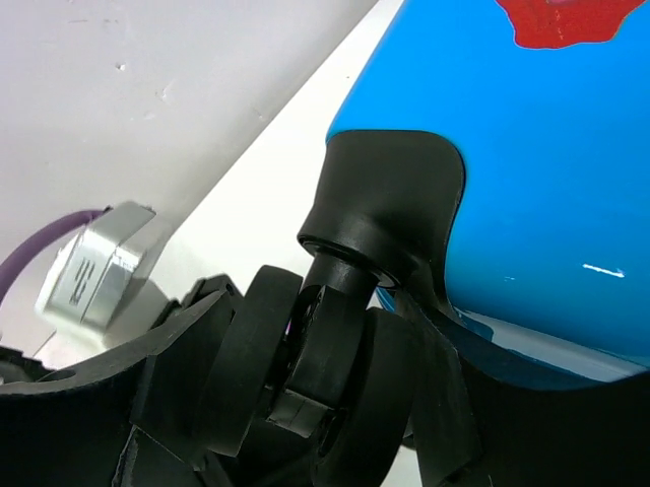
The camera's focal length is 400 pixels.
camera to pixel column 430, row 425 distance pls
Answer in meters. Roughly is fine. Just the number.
0.10
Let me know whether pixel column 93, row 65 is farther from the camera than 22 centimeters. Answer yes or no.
Yes.
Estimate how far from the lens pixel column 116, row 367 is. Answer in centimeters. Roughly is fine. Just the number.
8
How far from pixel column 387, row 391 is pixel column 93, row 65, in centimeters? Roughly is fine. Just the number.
56
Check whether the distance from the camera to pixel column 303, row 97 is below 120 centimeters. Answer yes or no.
Yes.
